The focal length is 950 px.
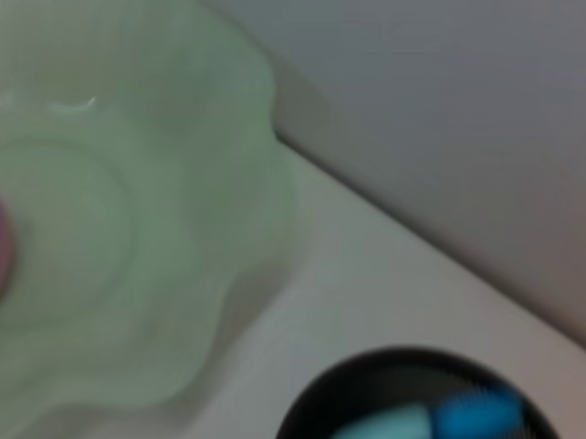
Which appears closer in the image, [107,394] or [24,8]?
[107,394]

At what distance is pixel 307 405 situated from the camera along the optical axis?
0.271m

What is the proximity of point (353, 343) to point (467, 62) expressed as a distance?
128mm

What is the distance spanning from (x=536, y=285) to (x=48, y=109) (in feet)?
0.735

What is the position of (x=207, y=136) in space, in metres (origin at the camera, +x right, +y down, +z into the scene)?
(-0.036, -0.035, 0.398)

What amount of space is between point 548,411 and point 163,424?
0.492ft

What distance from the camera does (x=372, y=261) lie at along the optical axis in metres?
0.408

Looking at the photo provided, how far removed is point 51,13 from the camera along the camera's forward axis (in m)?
0.406

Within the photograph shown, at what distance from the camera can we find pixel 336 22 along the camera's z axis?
346 millimetres

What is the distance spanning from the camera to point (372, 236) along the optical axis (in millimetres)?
414

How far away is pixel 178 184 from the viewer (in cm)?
40.9

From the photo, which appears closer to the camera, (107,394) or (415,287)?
(107,394)

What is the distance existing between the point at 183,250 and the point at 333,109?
8.5 centimetres

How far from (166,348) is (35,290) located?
0.239ft

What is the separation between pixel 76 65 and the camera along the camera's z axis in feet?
1.372

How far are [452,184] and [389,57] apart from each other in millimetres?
60

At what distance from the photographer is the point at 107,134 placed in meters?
0.424

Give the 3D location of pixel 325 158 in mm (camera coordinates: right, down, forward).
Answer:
(14, -27, 419)

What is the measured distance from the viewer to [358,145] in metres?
0.394

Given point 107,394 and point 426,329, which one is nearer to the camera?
point 107,394

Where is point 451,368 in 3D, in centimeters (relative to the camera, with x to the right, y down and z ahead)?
(4.6, 4.3, 28.0)
